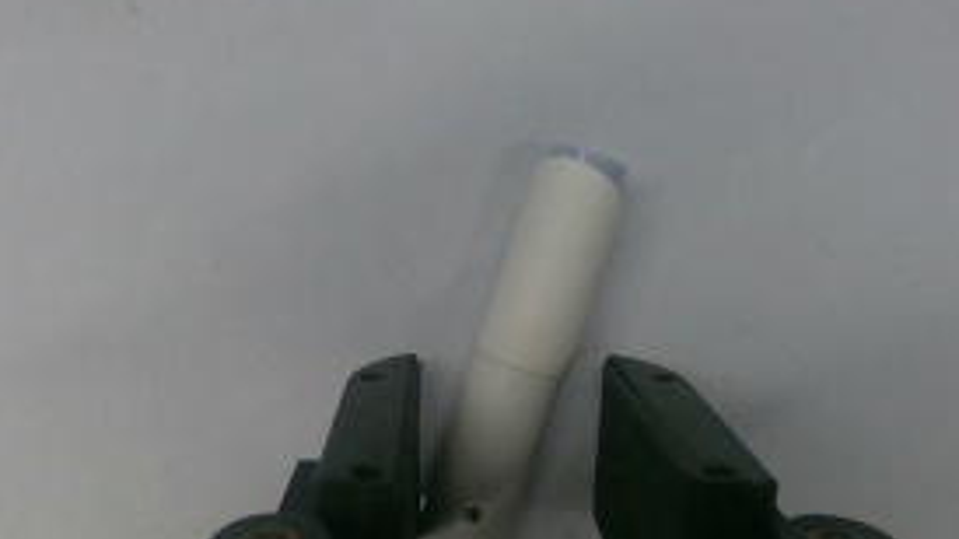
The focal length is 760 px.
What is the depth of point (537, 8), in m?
0.099
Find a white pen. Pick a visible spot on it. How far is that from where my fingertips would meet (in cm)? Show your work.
Where the fingertips would meet: at (489, 415), depth ~ 11.2 cm
White pen: at (561, 239), depth ~ 9.7 cm
Forward = object depth - fingertip depth = 9.7 - 11.2 = -1.5 cm
Right of the fingertips ~ 0.8 cm
Down from the fingertips ~ -2.3 cm
Distance = sqrt(forward**2 + right**2 + down**2) = sqrt((-1.5)**2 + 0.8**2 + (-2.3)**2) = 2.9 cm
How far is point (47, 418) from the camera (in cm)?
11.1
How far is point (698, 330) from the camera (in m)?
0.105
